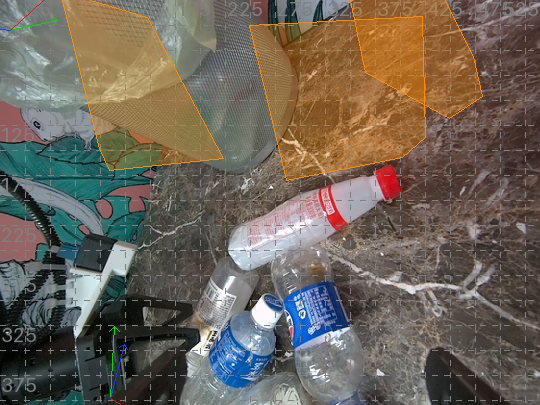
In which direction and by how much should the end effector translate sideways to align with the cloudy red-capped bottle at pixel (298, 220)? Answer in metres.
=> left 0.003
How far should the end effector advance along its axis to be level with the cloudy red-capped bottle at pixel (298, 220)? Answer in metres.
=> 0.167
